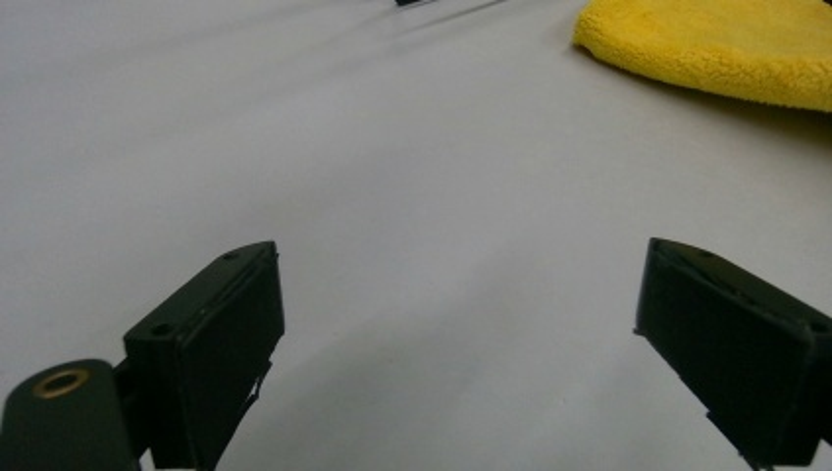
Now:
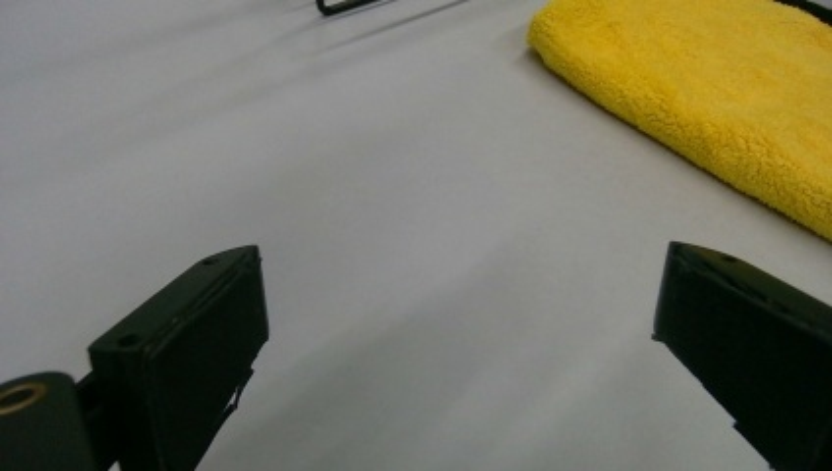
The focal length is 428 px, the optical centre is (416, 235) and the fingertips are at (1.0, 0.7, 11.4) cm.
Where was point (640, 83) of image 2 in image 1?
[693, 49]
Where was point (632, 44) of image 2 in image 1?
[668, 28]
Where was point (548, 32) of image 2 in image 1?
[595, 27]
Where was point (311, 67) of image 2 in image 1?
[388, 50]
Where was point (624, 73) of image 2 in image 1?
[675, 46]
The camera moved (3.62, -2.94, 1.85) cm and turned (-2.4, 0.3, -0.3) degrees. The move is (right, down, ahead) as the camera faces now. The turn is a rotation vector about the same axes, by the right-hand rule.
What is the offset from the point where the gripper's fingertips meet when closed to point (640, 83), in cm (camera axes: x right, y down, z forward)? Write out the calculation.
Match in image 1: (693, 49)
Lens distortion: small
With the camera's turn undone = (693, 49) rotated by (2.4, -0.3, 0.3) degrees = (696, 29)
Disparity in x = 696 - 640 = 56 px
Pixels from centre = 696 - 416 = 280 px
Depth = (focal length * move right - pixels from centre * move ahead) / disparity = (428 * 3.62 - 280 * 1.85) / 56 = (1549.36 - 518) / 56 = 1031.36 / 56 = 18.4 cm
Right of the camera = (x - centre x) * depth / focal length = (640 - 416) * 18.4 / 428 = 9.6 cm
Down from the camera = (y - centre y) * depth / focal length = (83 - 235) * 18.4 / 428 = -6.5 cm
From the fingertips = (right, down, depth) - fingertips = (9.6, -6.5, 18.4) - (1.0, 0.7, 11.4) = (8.6, -7.2, 7.0) cm
Would closing now pinch that exact spot? no
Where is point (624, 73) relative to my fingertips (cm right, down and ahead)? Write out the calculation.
Match in image 1: (675, 46)
Lens distortion: small
With the camera's turn undone = (675, 46) rotated by (2.4, -0.3, 0.3) degrees = (678, 26)
Disparity in x = 678 - 624 = 54 px
Pixels from centre = 678 - 416 = 262 px
Depth = (focal length * move right - pixels from centre * move ahead) / disparity = (428 * 3.62 - 262 * 1.85) / 54 = (1549.36 - 484.7) / 54 = 1064.66 / 54 = 19.7 cm
Right of the camera = (x - centre x) * depth / focal length = (624 - 416) * 19.7 / 428 = 9.6 cm
Down from the camera = (y - centre y) * depth / focal length = (73 - 235) * 19.7 / 428 = -7.5 cm
From the fingertips = (right, down, depth) - fingertips = (9.6, -7.5, 19.7) - (1.0, 0.7, 11.4) = (8.6, -8.2, 8.3) cm
Would closing now pinch that exact spot? no
